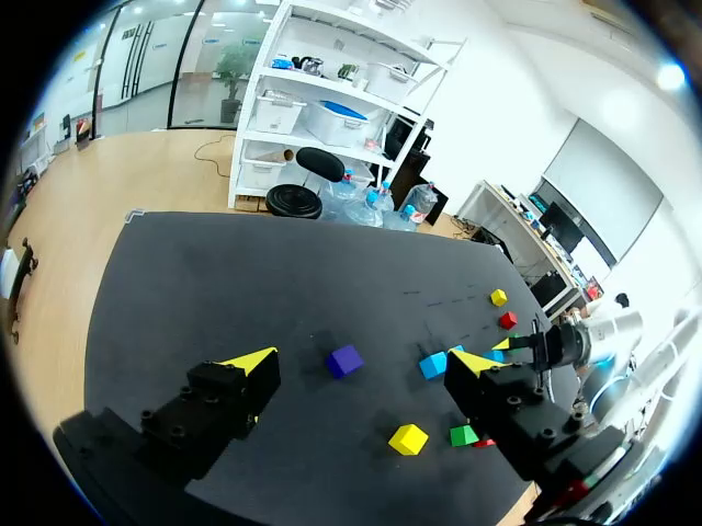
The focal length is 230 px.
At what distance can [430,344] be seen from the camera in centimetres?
36.3

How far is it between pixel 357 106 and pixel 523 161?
2434mm

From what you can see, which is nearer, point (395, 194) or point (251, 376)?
point (251, 376)

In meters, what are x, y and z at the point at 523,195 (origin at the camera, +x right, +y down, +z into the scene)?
(2.407, -1.076, 2.698)

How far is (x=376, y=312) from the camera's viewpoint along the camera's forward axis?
364 millimetres

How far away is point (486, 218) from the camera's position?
311.1cm

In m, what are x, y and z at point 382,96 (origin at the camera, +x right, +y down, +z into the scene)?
(0.130, -1.095, 1.180)

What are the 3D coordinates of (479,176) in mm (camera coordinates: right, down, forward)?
(1524, -1176, 2543)

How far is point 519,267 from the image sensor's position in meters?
2.813

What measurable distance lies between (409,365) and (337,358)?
4.99 inches

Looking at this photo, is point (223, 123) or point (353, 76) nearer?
point (353, 76)

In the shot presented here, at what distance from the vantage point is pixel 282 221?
41.4 centimetres

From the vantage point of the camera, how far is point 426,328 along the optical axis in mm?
384

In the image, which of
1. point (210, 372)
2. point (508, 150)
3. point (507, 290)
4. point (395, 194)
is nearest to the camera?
point (210, 372)

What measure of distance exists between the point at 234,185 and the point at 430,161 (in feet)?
6.536

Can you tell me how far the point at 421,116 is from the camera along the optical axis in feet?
4.340

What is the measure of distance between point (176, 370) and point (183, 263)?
0.160m

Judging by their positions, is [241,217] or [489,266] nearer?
[241,217]

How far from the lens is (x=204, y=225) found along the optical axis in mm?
326

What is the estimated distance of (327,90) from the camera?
134.1cm

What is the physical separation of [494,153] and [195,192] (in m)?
3.188

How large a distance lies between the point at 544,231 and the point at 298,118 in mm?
2620

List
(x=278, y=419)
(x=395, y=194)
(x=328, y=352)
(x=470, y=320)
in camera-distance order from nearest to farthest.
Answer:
(x=278, y=419)
(x=328, y=352)
(x=470, y=320)
(x=395, y=194)
